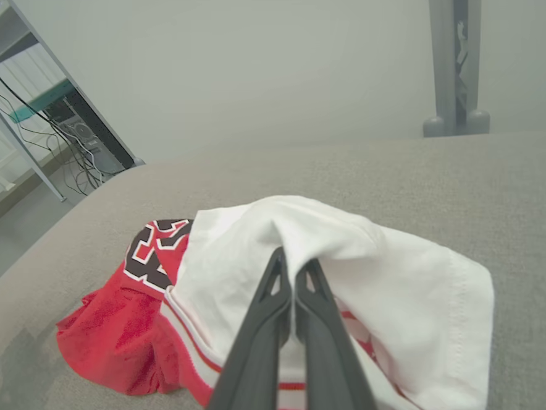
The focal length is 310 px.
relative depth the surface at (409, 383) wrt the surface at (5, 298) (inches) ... -12.5
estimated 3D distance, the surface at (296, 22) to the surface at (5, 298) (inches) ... 26.0
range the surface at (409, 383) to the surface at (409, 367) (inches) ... 0.4
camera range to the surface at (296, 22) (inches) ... 23.0
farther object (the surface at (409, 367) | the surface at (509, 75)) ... surface at (509, 75)
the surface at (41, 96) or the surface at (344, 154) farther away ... surface at (41, 96)
